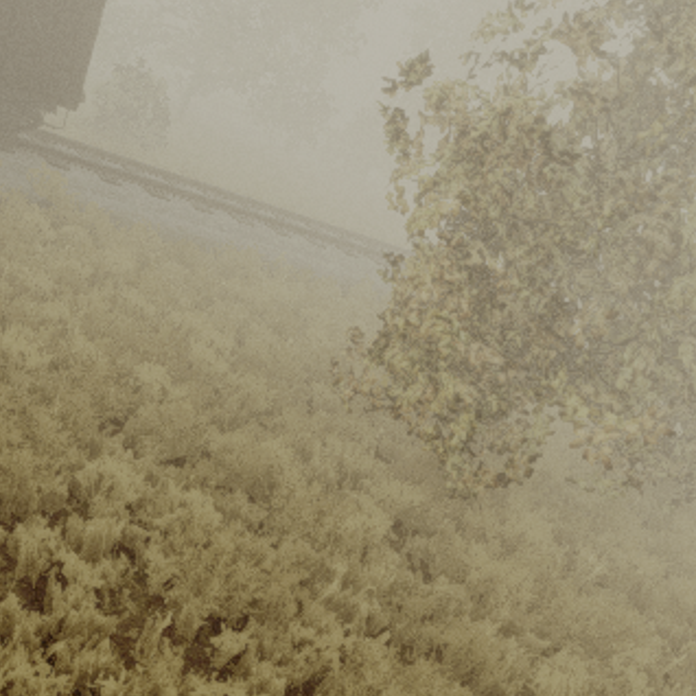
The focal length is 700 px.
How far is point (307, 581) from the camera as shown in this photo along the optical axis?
5.91m

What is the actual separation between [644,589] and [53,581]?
22.3 feet

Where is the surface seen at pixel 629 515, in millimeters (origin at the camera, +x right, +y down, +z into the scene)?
(3867, 2396, 10162)

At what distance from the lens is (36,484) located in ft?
15.9

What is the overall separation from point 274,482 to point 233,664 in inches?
90.8

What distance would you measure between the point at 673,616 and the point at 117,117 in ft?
62.0

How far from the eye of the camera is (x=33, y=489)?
16.0ft

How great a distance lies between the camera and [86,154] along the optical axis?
48.5ft

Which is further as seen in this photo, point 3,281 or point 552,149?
point 3,281

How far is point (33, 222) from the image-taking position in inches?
389

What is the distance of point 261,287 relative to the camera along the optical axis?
1153 cm

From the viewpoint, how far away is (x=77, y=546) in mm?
4810

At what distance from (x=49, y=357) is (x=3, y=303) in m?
1.25

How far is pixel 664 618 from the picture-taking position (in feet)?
25.5

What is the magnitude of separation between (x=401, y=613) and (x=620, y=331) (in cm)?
565

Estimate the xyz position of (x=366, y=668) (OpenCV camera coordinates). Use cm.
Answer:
(12, 222, 469)

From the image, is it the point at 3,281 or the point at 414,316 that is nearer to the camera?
the point at 414,316

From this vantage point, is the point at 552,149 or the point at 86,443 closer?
the point at 86,443

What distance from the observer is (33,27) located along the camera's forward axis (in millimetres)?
11231

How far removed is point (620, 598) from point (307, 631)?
4.63 meters

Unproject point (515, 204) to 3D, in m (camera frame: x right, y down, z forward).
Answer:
(1.66, -1.42, 7.61)

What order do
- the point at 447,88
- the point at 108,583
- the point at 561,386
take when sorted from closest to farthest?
the point at 108,583 < the point at 447,88 < the point at 561,386

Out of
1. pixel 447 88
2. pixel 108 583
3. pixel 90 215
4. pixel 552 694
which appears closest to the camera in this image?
pixel 108 583
